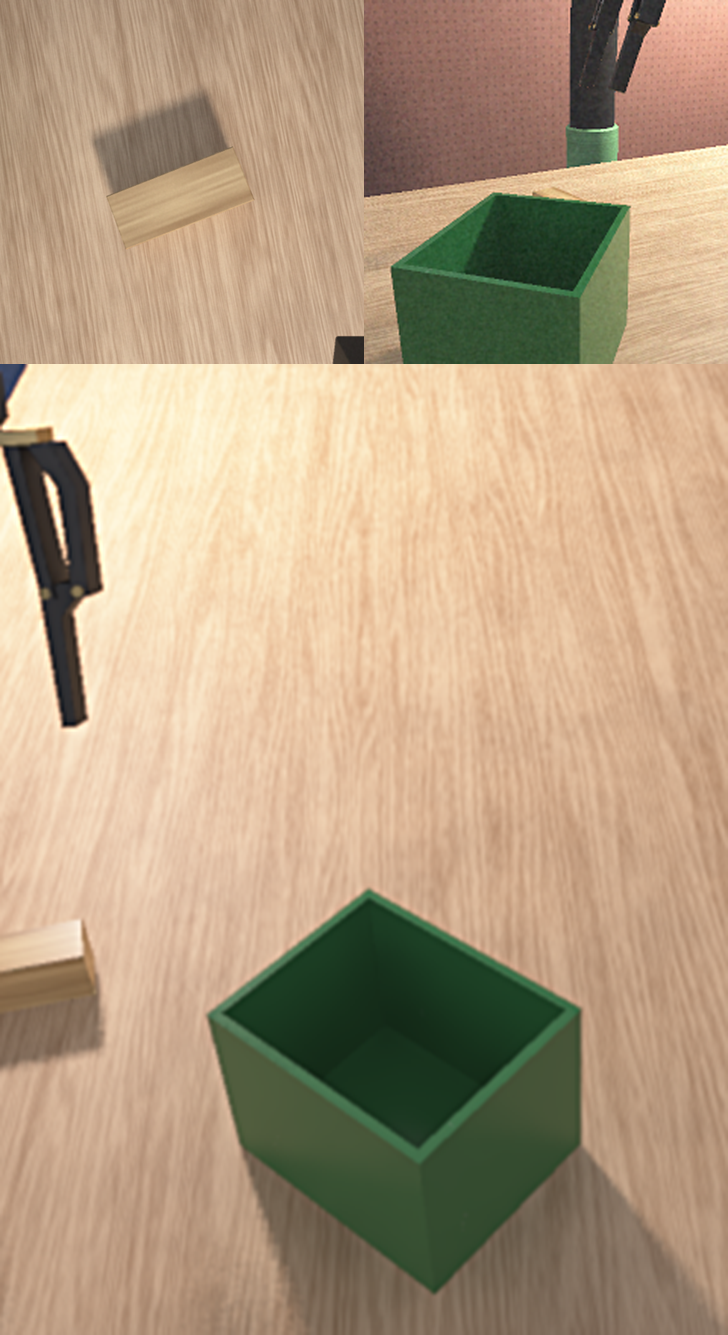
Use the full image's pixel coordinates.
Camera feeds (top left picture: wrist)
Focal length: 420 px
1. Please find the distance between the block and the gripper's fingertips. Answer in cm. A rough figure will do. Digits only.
11
